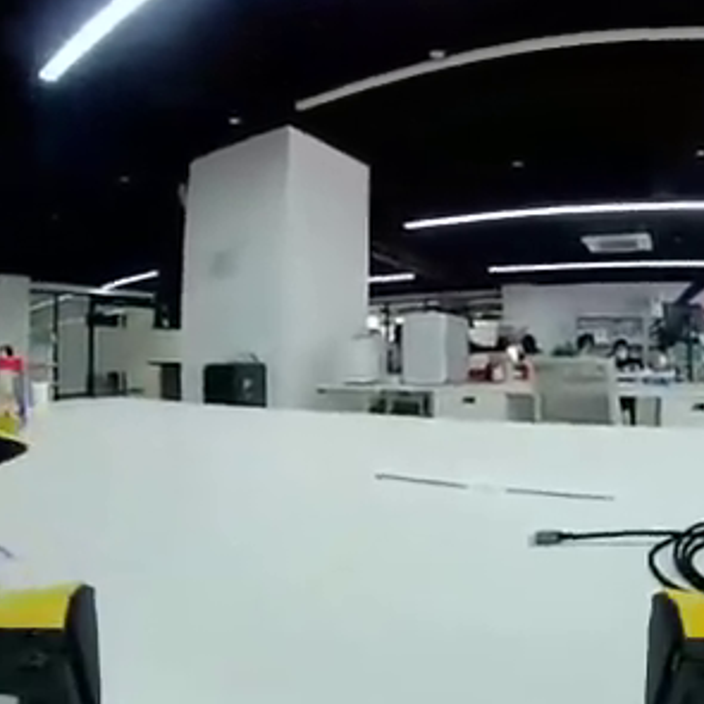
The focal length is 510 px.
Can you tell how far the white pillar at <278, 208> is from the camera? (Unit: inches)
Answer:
132.4
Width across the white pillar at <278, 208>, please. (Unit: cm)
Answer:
146.8
